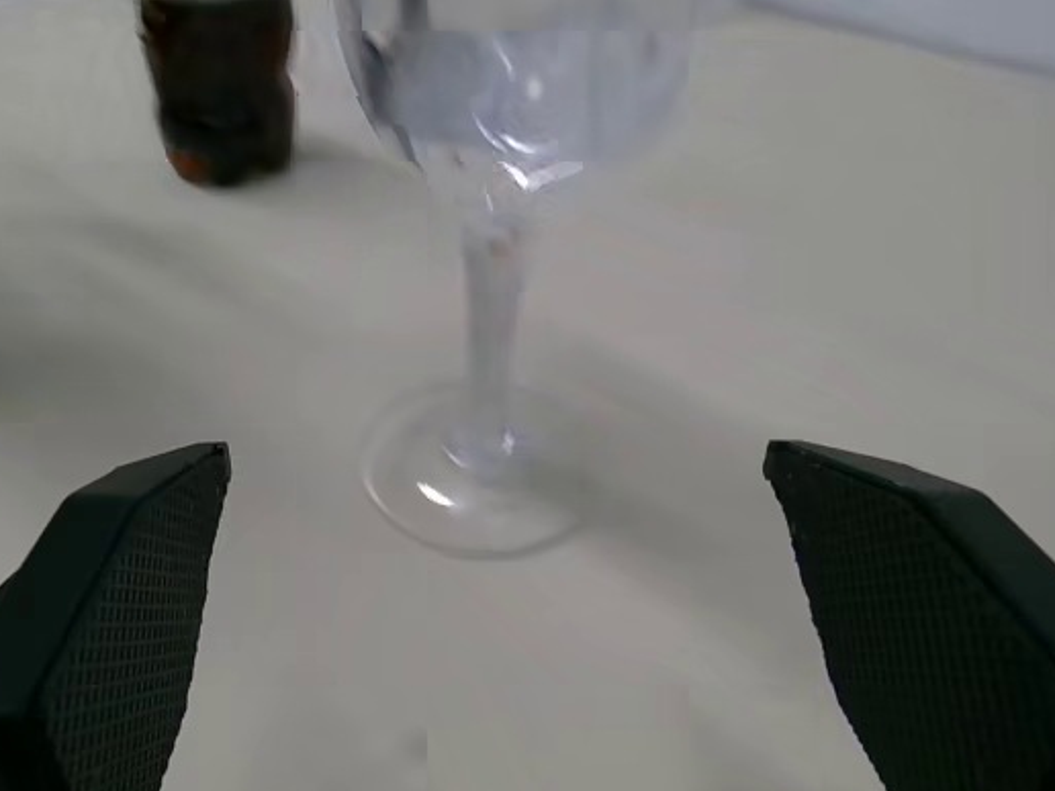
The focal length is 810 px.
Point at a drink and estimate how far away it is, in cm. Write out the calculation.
Position in the image: (215, 33)
Edges: (156, 91), (284, 68)
Apparent size = sqrt((284 - 156)^2 + (91 - 68)^2) = 130 px
Actual size: about 5.6 cm
Distance from the camera = focal length * actual size / apparent size = 810 * 5.6 / 130 = 34.9 cm
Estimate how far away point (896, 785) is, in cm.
7.5
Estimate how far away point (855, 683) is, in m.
0.082
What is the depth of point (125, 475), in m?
0.083
